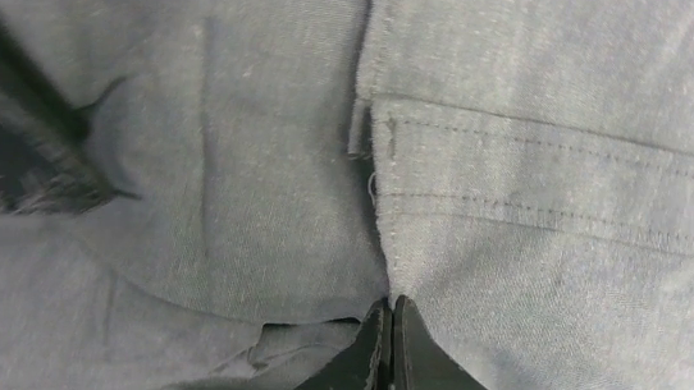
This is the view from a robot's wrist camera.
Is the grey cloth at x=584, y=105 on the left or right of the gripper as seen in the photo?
Right
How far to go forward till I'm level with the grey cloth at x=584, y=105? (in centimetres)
5.4 centimetres
